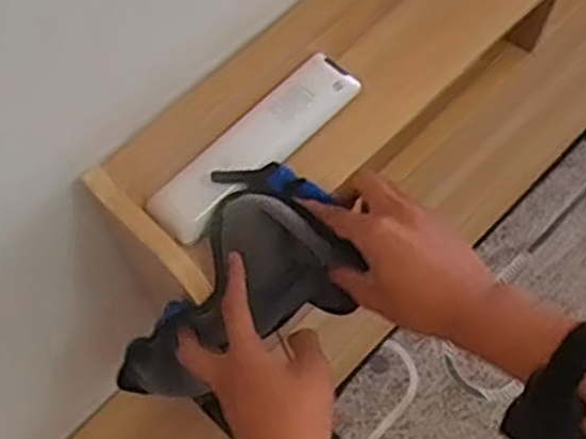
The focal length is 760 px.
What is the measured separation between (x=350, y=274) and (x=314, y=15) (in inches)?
8.62

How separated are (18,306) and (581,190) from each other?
81.6 cm

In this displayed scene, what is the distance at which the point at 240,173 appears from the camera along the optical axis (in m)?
0.559

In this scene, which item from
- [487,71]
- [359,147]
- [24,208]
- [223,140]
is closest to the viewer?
[223,140]

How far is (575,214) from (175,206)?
0.769m

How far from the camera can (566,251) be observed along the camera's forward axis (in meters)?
1.112

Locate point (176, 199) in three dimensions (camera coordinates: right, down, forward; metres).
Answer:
(-0.086, -0.015, 0.559)

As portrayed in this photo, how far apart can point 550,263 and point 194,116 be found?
2.295 feet

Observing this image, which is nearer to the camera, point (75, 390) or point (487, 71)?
point (487, 71)

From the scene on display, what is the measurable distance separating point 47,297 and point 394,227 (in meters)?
0.538

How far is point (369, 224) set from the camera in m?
0.510

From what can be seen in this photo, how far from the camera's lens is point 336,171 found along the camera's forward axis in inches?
25.74

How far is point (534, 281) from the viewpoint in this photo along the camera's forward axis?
1091 millimetres

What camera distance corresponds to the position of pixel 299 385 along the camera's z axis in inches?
18.80

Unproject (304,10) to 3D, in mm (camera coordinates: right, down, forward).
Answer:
(9, -168, 610)

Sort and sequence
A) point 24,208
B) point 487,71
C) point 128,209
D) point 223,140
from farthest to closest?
point 24,208, point 487,71, point 223,140, point 128,209

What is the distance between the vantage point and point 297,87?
1.971ft

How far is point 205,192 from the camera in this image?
55.7 cm

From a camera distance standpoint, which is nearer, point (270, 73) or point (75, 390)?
point (270, 73)

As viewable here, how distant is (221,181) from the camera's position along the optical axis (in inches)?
21.91

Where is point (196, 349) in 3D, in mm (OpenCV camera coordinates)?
(-67, 91, 527)

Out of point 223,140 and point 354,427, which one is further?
point 354,427

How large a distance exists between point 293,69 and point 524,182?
0.593 metres
